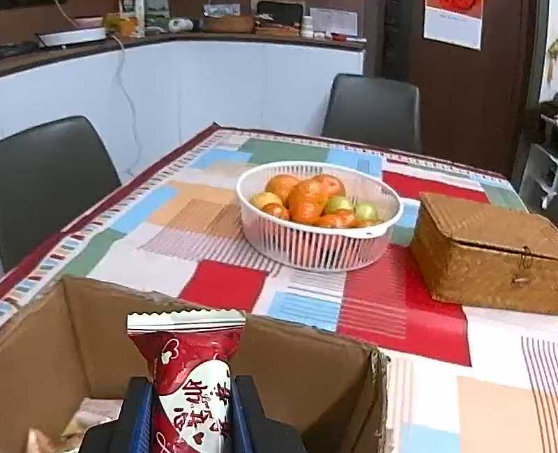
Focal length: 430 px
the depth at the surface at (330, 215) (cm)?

60.5 centimetres

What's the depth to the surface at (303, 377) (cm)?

27.3 centimetres

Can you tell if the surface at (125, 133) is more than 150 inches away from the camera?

no

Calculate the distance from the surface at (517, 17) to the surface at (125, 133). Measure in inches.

85.3 inches

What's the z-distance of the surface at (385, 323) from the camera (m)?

0.508 metres

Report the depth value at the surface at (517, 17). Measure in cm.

194.0 centimetres

